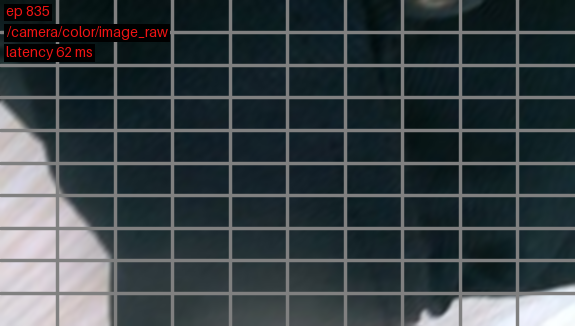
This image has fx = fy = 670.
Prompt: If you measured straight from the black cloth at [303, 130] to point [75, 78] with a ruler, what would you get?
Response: 2.7 centimetres

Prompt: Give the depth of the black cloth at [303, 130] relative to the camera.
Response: 7.9 centimetres

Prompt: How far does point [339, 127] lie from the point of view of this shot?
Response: 7.9 centimetres

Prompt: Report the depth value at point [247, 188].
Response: 8.5 centimetres

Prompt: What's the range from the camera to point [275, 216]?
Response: 8.8 centimetres

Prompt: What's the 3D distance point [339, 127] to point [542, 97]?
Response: 9.2 centimetres

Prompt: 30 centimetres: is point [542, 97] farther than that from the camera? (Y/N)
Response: N

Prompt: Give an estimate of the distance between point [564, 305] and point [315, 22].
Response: 17.7 centimetres

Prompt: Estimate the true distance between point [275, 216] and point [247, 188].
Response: 0.6 centimetres

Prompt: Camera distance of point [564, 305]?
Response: 21.3 centimetres

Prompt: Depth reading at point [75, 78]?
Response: 7.6 centimetres

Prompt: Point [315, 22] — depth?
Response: 7.0 centimetres

